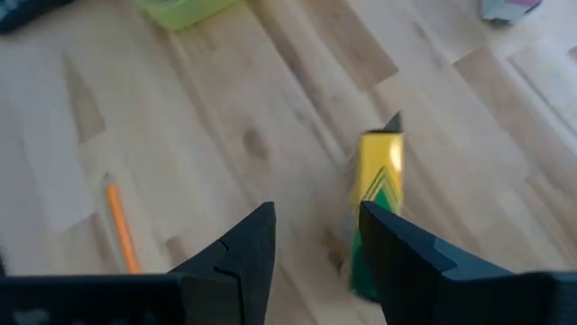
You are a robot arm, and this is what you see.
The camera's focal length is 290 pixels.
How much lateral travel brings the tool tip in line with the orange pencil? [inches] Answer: Measured sideways from the fingers, the position of the orange pencil is 7.0 inches left.
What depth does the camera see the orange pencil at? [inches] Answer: The orange pencil has a depth from the camera of 10.5 inches.
